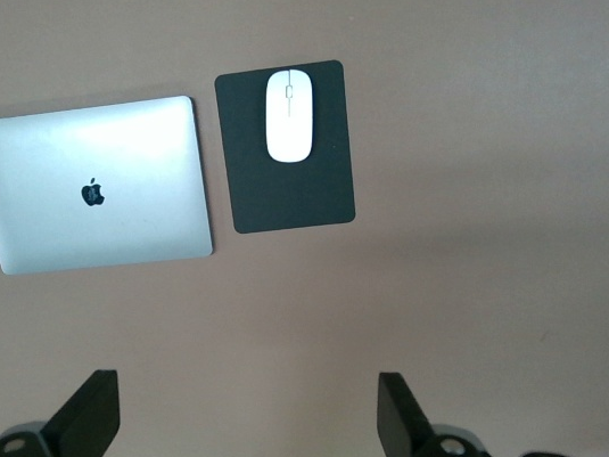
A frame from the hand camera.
[INFO] the mouse vertical alignment error from the gripper's centerline, hand camera: 17.5 cm up
[INFO] the mouse side relative to gripper (left/right): right
